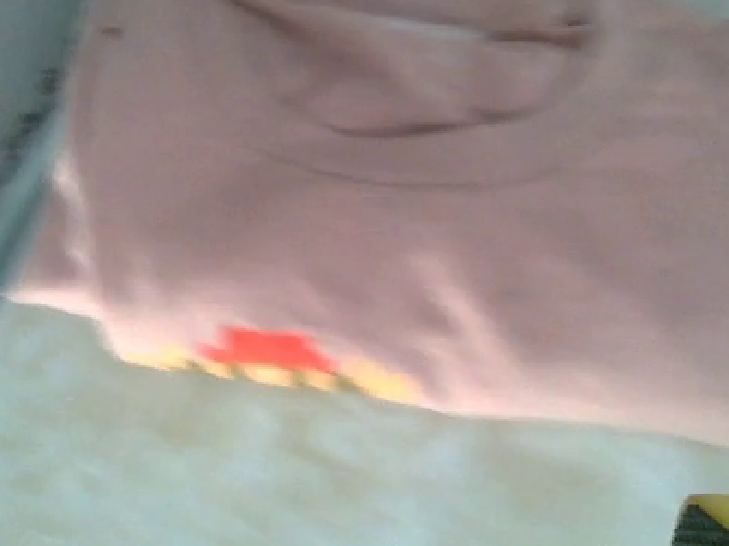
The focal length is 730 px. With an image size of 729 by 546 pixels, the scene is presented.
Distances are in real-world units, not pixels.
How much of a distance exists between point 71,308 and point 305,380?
0.08m

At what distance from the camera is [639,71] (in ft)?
0.90

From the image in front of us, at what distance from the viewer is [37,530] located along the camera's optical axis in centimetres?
25.5

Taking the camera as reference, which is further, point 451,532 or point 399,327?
point 451,532

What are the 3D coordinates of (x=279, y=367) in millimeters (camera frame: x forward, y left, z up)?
(241, 28, -31)

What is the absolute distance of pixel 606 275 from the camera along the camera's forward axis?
0.805 feet

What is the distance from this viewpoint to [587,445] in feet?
0.91

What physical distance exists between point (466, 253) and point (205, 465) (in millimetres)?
122

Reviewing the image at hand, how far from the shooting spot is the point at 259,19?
26.1 centimetres

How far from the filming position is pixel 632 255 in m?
0.25

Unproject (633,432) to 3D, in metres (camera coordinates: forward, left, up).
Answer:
(0.281, -0.102, -0.060)

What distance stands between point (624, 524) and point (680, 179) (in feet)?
0.42

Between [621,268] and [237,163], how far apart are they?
0.436ft

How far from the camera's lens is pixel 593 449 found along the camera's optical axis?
10.96 inches

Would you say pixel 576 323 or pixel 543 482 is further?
pixel 543 482

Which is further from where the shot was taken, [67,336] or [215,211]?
[67,336]

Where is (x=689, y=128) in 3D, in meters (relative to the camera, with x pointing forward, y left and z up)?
(0.268, -0.117, 0.053)

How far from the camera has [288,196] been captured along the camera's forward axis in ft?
0.79

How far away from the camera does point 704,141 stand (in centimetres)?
26.7

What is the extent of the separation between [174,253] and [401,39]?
4.41 inches

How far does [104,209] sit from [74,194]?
12 millimetres
